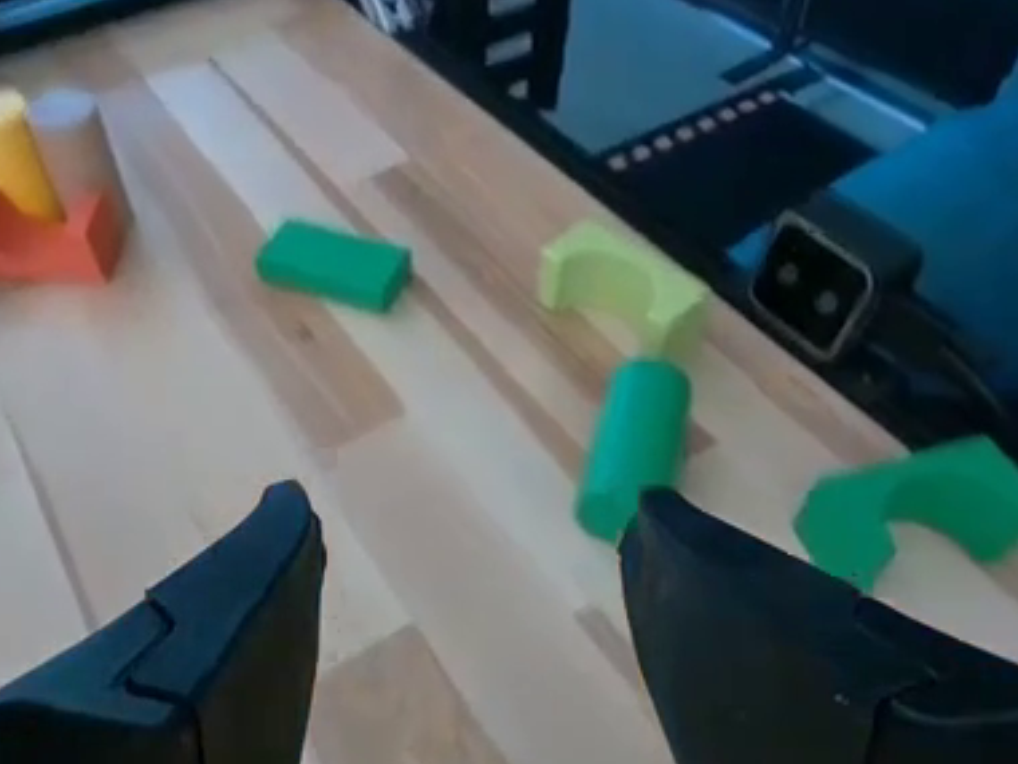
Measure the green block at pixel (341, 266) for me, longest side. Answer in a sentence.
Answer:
My estimate is 0.065 m.
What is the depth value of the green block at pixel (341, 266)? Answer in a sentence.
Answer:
I'd estimate 0.362 m.
